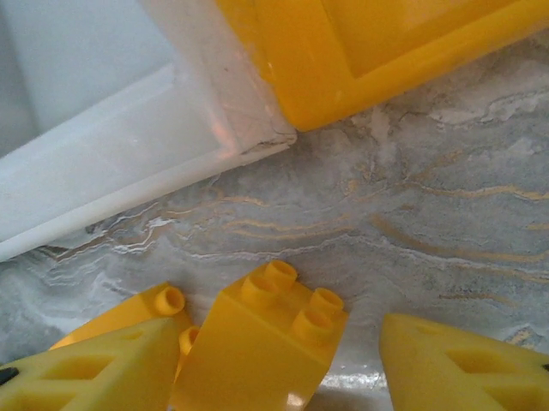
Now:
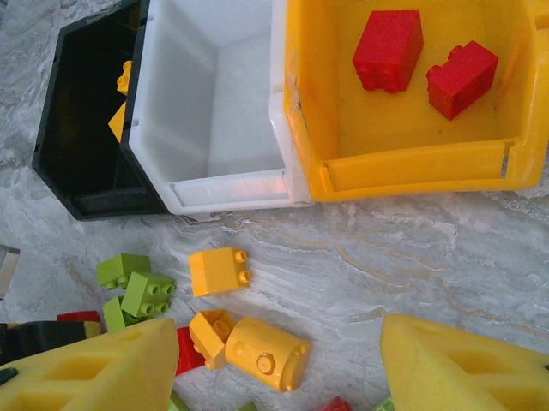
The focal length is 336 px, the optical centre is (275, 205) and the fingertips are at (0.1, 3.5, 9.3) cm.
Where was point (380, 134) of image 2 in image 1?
out of view
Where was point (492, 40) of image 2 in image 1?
out of view
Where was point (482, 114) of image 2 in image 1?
out of view
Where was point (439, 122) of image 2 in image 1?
out of view
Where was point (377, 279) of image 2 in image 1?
[493, 268]
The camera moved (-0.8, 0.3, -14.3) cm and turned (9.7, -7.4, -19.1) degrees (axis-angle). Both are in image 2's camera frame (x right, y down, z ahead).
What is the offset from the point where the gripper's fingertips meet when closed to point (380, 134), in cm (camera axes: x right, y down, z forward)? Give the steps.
In image 1: out of view, so can't triangulate
Depth by eye ≈ 23.3 cm
Right of the camera = (x - centre x) × depth / focal length = (380 - 275) × 23.3 / 336 = 7.3 cm
Down from the camera = (y - centre y) × depth / focal length = (134 - 205) × 23.3 / 336 = -4.9 cm
From the fingertips = (right, down, depth) - fingertips = (7.3, -4.9, 23.3) - (0.1, 3.5, 9.3) = (7.2, -8.4, 14.0) cm
Between the fingers? no
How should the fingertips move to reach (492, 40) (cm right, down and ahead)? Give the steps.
In image 1: out of view, so can't triangulate
Depth by eye ≈ 20.0 cm
Right of the camera ≈ 13.1 cm
Down from the camera ≈ -10.0 cm
From the fingertips = (right, down, depth) - fingertips = (13.1, -10.0, 20.0) - (0.1, 3.5, 9.3) = (13.0, -13.5, 10.7) cm
Between the fingers? no
